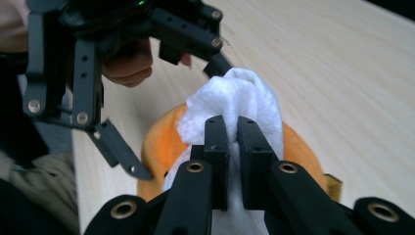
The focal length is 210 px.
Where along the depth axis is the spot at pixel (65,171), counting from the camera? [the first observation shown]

0.327 meters

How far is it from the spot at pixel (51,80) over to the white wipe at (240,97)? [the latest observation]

0.106 meters

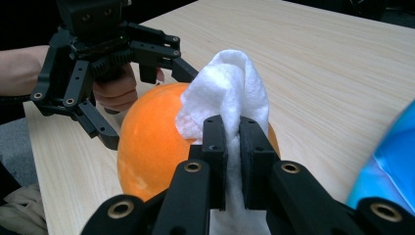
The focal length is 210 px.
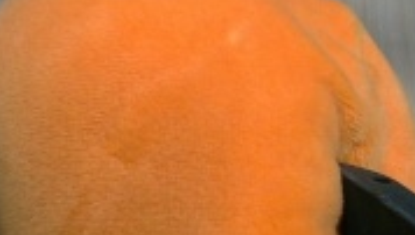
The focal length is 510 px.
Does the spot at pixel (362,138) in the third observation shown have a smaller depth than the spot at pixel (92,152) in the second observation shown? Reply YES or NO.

YES

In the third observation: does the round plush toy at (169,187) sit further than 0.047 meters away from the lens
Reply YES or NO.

YES

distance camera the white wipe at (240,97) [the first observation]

0.117 meters

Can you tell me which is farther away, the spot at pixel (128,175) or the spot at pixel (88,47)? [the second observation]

the spot at pixel (88,47)

